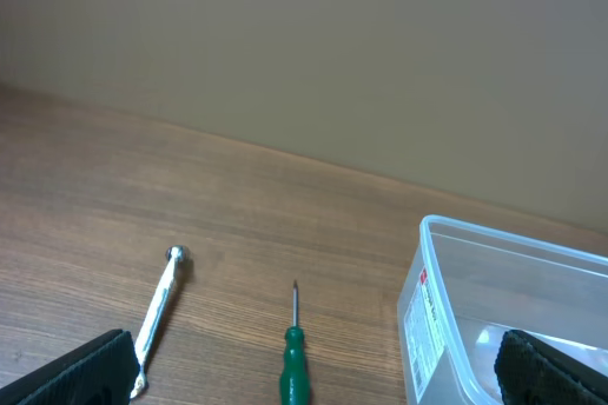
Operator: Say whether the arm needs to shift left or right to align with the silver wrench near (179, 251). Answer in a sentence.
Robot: Aligning the TCP with the silver wrench near (179, 251) requires a shift to the left.
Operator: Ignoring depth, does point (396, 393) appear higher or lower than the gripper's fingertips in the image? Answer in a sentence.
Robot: Point (396, 393) is lower in the image.
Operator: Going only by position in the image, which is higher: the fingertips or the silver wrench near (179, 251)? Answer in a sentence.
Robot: In the image, the silver wrench near (179, 251) appears higher than the fingertips.
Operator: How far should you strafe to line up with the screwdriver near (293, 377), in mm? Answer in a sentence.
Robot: The off-center distance of the screwdriver near (293, 377) from the gripper centerline is 18 millimetres to the left.
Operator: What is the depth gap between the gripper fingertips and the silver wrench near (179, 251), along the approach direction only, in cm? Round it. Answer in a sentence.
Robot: Counting only the direction the gripper points, the silver wrench near (179, 251) is ahead of the jaw tips by 22 centimetres.
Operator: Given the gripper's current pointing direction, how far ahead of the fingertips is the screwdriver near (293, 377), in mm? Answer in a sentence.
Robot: Looking down the gripper's axis, the fingertips are behind the screwdriver near (293, 377) by 115 millimetres.
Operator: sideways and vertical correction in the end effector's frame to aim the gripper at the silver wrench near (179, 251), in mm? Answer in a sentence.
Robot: Aligning the claw with the silver wrench near (179, 251) in the end effector's frame takes 124 millimetres to the left and 106 millimetres down.
